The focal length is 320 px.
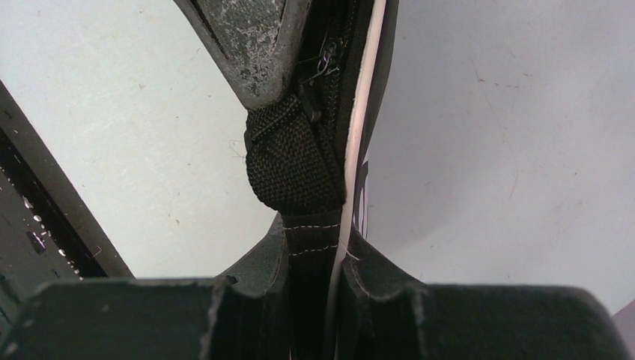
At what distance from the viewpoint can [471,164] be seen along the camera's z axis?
352mm

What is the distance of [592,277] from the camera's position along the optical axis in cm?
41.1

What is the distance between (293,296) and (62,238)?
279 millimetres

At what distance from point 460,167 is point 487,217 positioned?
69 millimetres

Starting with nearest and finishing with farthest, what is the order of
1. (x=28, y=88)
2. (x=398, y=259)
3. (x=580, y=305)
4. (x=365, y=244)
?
1. (x=580, y=305)
2. (x=365, y=244)
3. (x=28, y=88)
4. (x=398, y=259)

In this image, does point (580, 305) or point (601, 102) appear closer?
point (580, 305)

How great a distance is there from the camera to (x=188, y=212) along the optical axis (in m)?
0.288

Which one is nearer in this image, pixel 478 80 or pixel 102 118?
pixel 102 118

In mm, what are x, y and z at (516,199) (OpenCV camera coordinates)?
(227, 23, 371)

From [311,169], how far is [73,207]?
27.6cm

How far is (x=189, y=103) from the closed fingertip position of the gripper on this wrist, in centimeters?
19.1

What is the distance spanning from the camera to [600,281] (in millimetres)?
415

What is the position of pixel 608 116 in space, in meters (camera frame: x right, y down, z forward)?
(0.353, -0.078, 0.391)

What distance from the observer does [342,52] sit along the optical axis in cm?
8.7

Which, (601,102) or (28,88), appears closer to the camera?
(28,88)

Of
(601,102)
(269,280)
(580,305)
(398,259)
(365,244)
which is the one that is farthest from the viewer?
(601,102)

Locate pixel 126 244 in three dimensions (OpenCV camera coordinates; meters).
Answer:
(-0.168, 0.056, 0.279)

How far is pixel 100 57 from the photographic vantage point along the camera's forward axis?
260 millimetres

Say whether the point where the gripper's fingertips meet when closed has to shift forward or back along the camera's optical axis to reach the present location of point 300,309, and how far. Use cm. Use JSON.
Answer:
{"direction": "back", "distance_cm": 5.5}

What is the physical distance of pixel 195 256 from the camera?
0.293 meters

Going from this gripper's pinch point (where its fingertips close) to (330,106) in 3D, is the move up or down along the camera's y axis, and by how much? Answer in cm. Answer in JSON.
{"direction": "up", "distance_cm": 3.7}

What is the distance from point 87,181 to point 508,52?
43.1cm

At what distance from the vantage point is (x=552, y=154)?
37.7cm

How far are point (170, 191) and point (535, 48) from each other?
41.1cm

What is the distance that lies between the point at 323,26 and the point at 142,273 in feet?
0.921

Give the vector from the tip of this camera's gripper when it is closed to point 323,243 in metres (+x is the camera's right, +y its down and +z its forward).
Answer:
(0.002, 0.001, -0.060)

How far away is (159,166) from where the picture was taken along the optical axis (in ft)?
0.915
